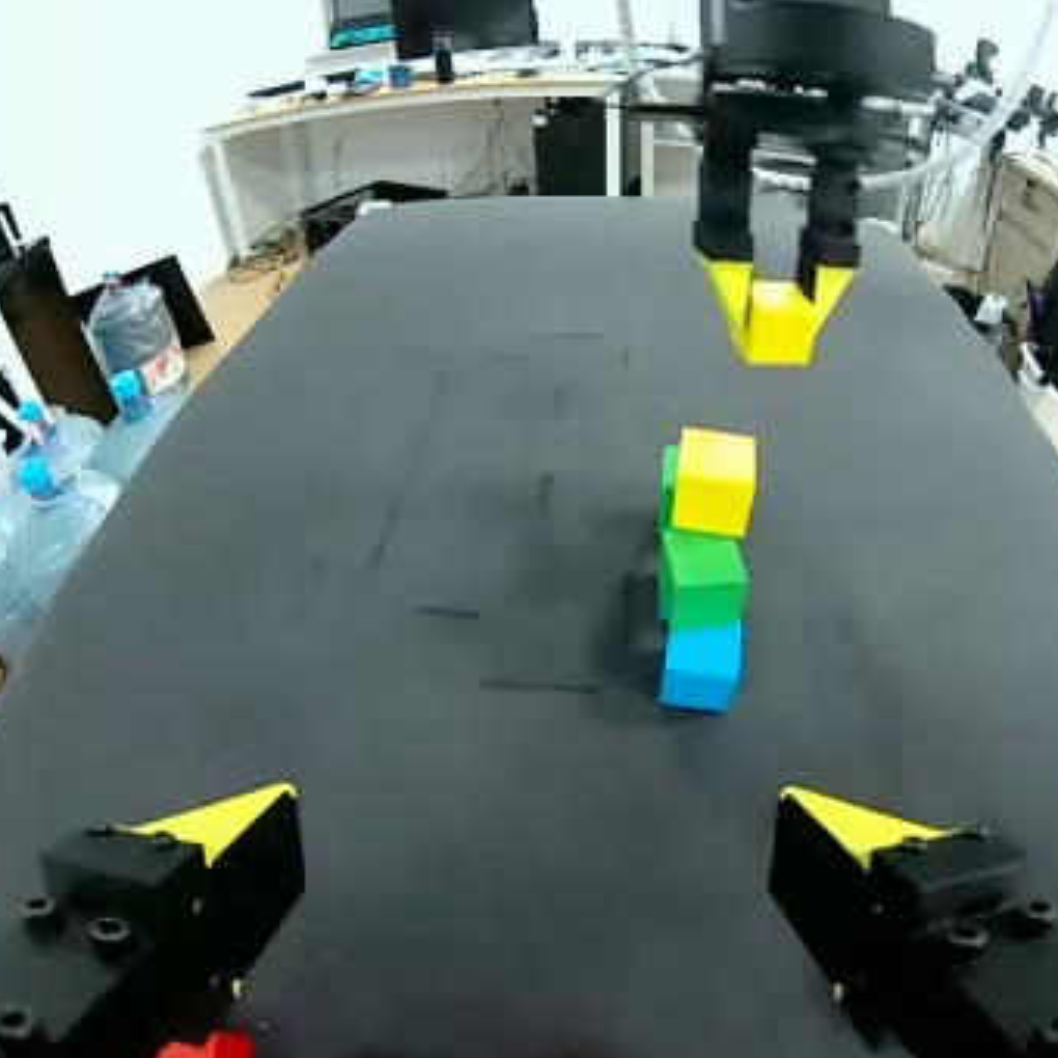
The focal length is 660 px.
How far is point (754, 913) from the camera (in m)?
0.211
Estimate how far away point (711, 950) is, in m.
0.204
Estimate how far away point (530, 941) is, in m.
0.212
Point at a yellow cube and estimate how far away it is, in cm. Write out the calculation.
Pixel: (714, 458)
Endpoints: (709, 534), (720, 435)
Size in the image = √((720 - 709)² + (534 - 435)²) = 100 px
Real size ≈ 4.0 cm
Distance = focal length · real size / size in the image = 660 · 4.0 / 100 = 26.4 cm
